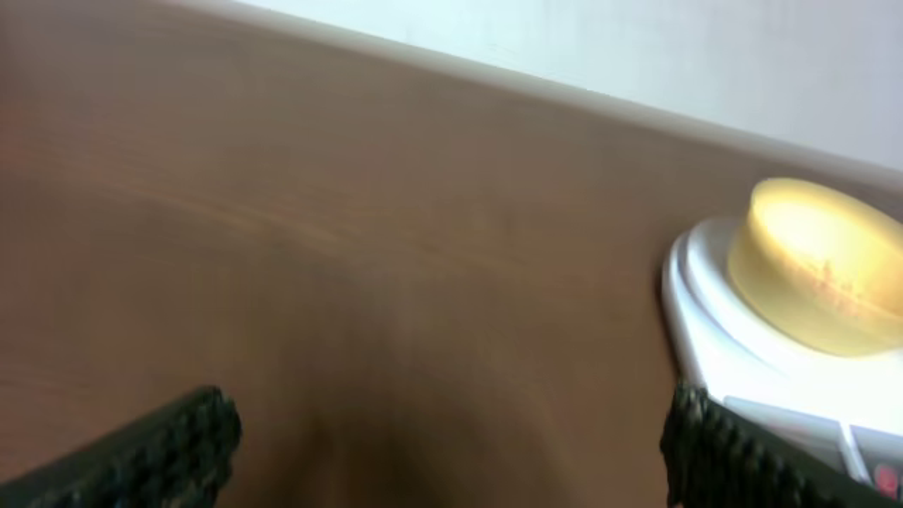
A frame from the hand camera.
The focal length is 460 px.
The white scale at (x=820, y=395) is located 25.8 cm from the end effector's fingertips.
Relative to my fingers, the yellow bowl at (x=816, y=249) is on my right.
Along the tool axis, the yellow bowl sits beyond the tool tip by 20.7 cm.
